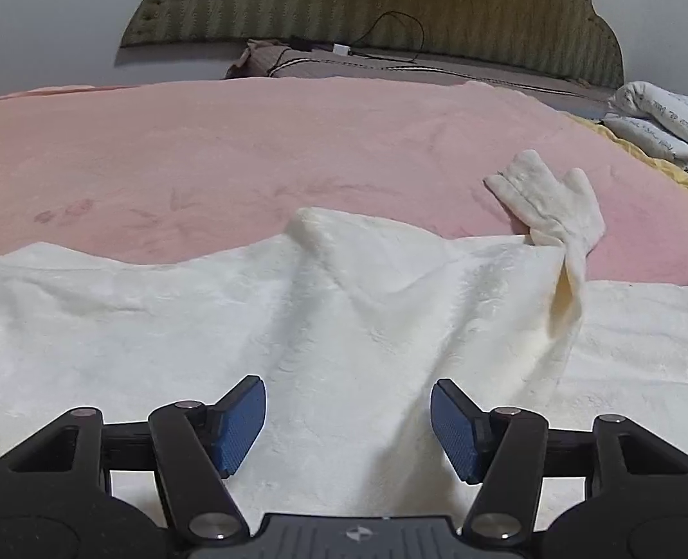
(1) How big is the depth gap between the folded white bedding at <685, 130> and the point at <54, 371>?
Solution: 61 cm
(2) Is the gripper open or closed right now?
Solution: Open
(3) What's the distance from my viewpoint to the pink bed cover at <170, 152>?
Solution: 43 cm
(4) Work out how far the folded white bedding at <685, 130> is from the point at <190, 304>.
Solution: 104 cm
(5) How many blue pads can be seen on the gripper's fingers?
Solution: Two
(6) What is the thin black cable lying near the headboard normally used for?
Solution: Carrying power or a signal
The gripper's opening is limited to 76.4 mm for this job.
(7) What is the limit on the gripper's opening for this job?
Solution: The gripper's opening is limited to 76.4 mm.
